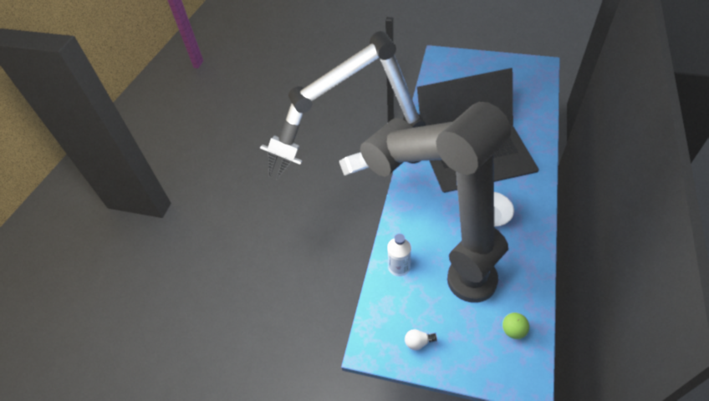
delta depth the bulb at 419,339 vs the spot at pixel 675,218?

0.26 m.

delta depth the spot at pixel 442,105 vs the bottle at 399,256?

0.33 m.

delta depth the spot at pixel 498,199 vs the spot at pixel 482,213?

0.43 m.

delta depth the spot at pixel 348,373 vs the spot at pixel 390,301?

0.74 m.

